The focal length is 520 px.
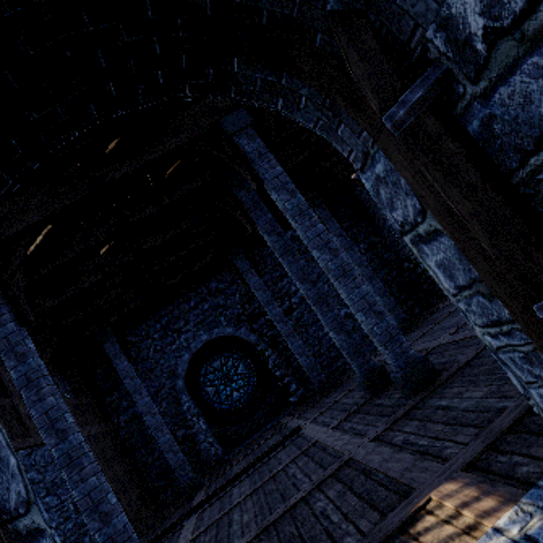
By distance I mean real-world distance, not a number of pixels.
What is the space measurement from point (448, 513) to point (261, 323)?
1569 centimetres

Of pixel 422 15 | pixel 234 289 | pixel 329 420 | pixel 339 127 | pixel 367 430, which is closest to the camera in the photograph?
pixel 422 15

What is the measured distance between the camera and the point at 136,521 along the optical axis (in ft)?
48.2

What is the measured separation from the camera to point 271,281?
65.2 feet

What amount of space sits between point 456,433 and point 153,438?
14884mm

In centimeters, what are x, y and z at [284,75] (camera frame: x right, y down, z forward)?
(9, -134, 335)

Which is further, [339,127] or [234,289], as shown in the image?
[234,289]

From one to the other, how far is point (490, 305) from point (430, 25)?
1.79 meters

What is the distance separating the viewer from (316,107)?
11.5 ft

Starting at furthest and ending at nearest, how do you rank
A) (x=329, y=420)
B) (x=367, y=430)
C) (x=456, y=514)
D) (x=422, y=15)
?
1. (x=329, y=420)
2. (x=367, y=430)
3. (x=456, y=514)
4. (x=422, y=15)

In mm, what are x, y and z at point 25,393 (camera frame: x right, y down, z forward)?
(-3373, 1604, 7669)

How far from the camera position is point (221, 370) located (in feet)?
66.2

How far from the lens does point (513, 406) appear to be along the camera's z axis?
4.75m

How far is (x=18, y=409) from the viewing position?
1114cm

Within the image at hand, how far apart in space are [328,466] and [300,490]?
1.65 ft

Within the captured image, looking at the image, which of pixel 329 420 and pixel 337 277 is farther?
pixel 329 420

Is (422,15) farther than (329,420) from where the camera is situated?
No

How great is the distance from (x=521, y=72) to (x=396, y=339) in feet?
21.5

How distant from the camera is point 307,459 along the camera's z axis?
9213 mm

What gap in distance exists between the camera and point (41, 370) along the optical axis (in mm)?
7796

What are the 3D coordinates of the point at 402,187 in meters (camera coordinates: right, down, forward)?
(0.87, -0.57, 3.30)

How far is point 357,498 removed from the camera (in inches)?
220

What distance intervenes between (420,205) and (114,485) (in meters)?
13.6
